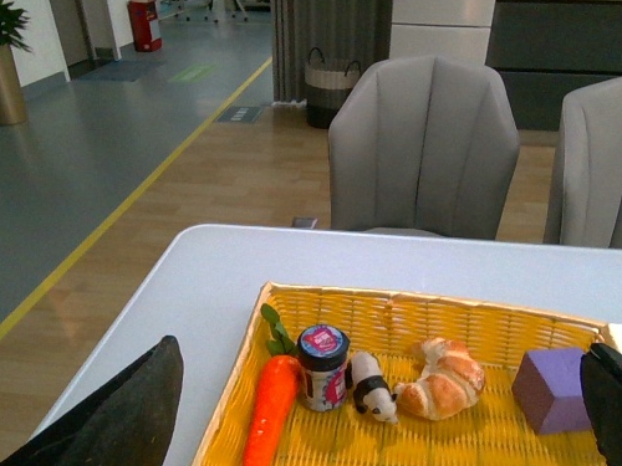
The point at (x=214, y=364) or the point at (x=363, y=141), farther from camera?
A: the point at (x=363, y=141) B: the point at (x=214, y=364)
A
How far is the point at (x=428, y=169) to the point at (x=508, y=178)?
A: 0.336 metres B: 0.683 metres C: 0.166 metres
C
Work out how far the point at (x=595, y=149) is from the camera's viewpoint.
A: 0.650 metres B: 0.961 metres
B
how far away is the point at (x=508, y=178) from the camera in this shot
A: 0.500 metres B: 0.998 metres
B
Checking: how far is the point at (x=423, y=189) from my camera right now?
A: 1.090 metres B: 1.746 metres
A
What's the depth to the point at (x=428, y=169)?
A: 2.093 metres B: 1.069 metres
B
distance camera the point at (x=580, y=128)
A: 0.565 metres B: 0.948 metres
B
